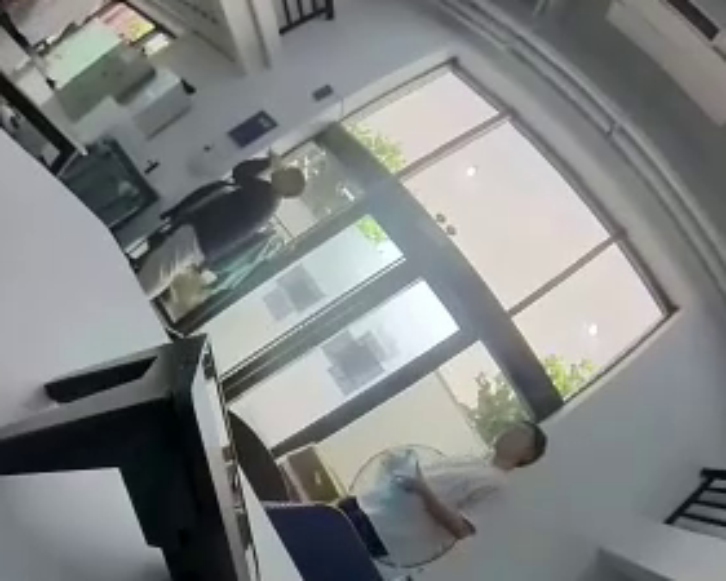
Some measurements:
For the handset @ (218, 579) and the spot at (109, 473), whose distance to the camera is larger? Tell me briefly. Probably the spot at (109, 473).
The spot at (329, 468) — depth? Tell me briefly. Estimated at 2.8m.
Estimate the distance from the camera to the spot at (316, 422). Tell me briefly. I'd say 3.2m.
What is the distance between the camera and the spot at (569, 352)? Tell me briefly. 3.6m.
